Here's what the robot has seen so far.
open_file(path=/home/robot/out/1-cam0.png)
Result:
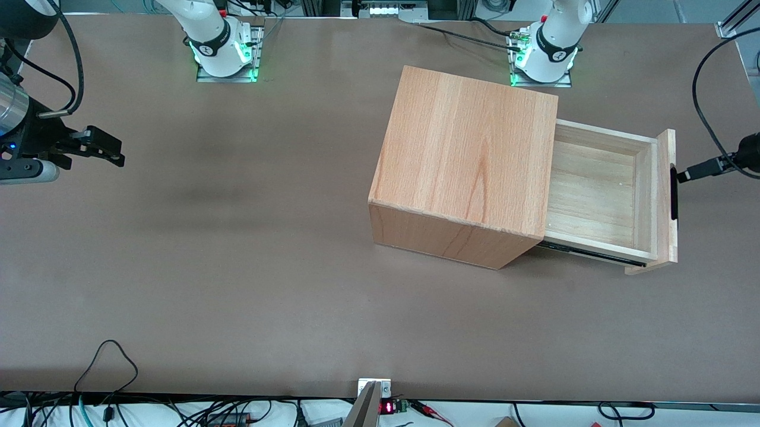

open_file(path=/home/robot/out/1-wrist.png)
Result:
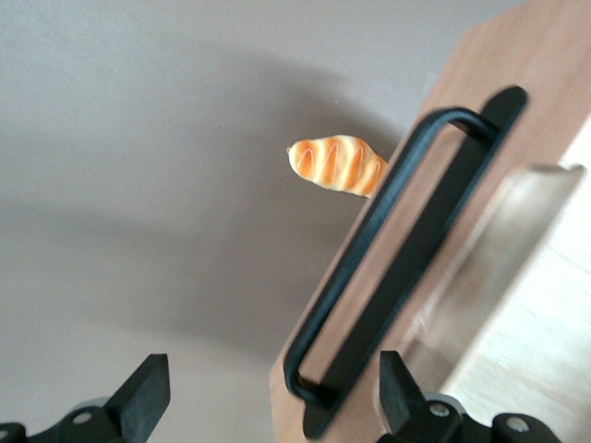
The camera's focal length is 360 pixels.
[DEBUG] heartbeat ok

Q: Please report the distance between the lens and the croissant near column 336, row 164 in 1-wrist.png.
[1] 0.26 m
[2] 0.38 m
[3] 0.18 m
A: [2] 0.38 m
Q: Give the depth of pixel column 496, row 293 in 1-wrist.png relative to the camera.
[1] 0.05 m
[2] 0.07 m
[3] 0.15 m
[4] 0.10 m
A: [3] 0.15 m
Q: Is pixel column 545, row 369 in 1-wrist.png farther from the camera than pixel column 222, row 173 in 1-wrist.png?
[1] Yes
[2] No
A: [2] No
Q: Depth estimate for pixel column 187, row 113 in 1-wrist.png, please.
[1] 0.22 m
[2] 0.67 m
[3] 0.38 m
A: [3] 0.38 m
